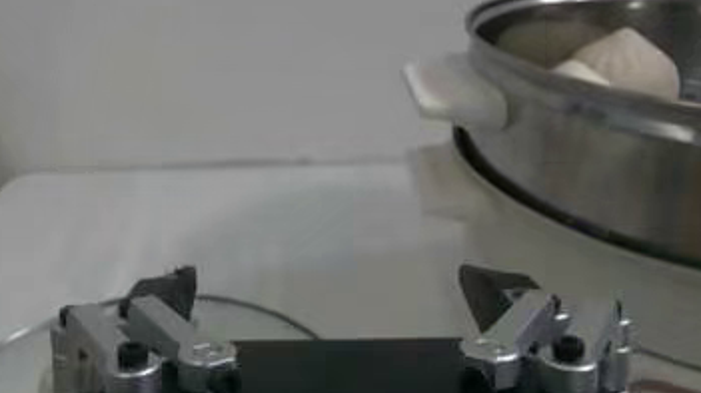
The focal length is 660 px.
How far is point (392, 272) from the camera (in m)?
0.538
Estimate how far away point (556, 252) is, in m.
0.329
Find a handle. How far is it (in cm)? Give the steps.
Pixel: (456, 96)
Edge pixels: (410, 91), (498, 91)
Span in the image = 498 - 410 = 88 px
Actual span ≈ 4.8 cm
Distance from the camera = focal length × actual span / span in the image = 660 × 4.8 / 88 = 36.0 cm
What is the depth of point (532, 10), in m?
0.470
